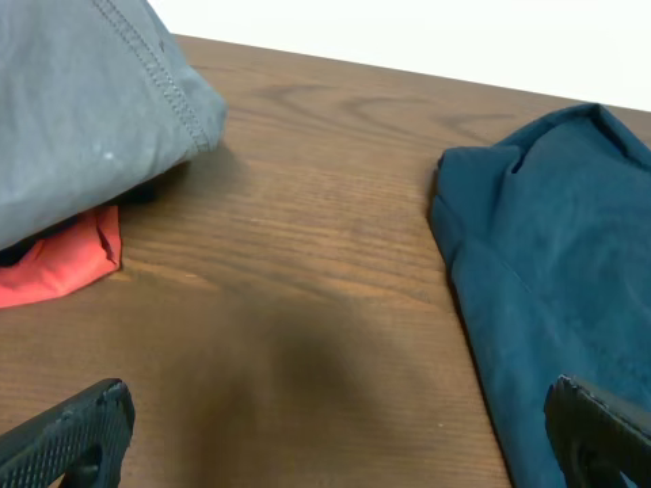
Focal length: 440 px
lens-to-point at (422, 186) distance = 41 cm
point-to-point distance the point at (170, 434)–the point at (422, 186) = 29 cm
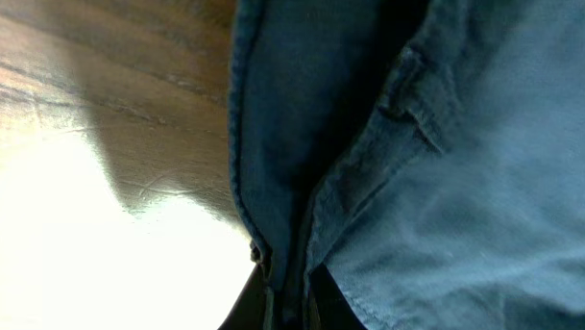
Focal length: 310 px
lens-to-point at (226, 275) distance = 10 cm
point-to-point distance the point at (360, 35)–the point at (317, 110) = 2 cm
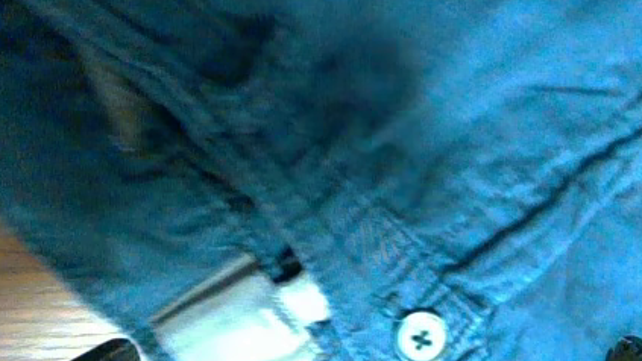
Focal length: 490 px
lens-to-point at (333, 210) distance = 15 cm
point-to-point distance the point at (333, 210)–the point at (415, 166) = 3 cm
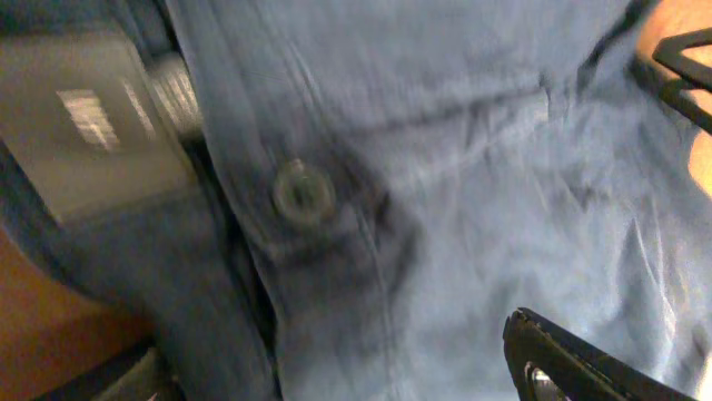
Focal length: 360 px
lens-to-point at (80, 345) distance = 8 cm
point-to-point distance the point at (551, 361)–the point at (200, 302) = 8 cm
